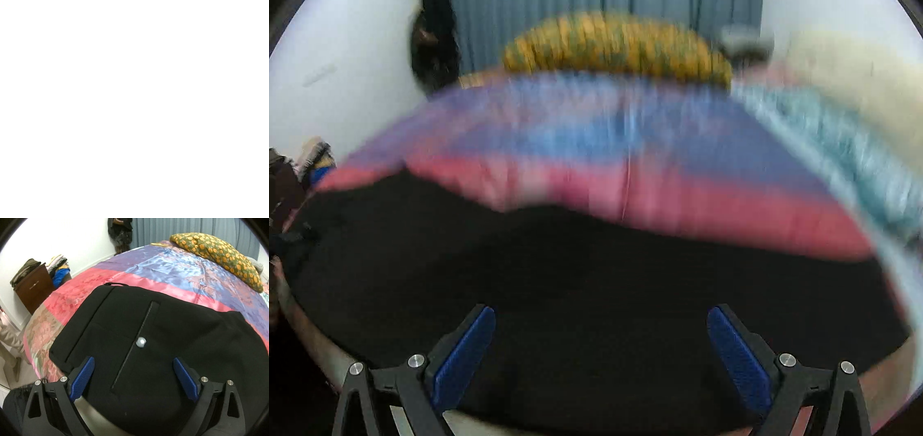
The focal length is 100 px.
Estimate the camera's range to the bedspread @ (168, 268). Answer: The depth is 31.7 cm.
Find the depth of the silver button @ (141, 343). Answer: It's roughly 10.8 cm from the lens.
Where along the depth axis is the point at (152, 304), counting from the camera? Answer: Its depth is about 12.8 cm.
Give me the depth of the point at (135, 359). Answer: Its depth is about 10.2 cm.
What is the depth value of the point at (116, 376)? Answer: I'd estimate 9.4 cm.
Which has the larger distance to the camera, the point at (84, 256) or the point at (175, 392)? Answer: The point at (84, 256) sits farther back.
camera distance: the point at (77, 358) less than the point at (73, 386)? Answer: no
